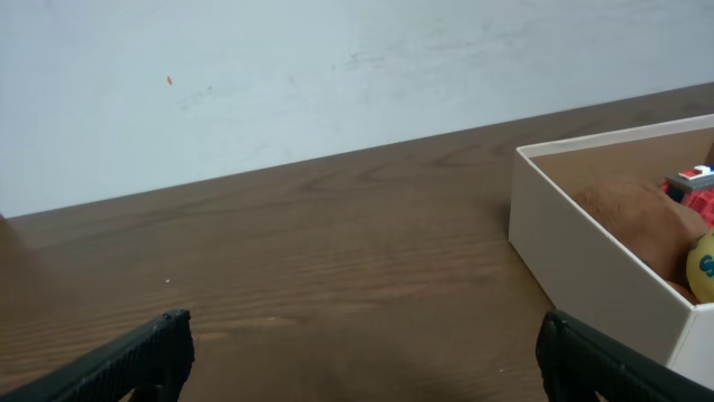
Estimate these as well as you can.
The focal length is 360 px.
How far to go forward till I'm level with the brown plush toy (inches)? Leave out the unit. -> 5.5
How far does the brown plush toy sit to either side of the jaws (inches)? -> right: 7.7
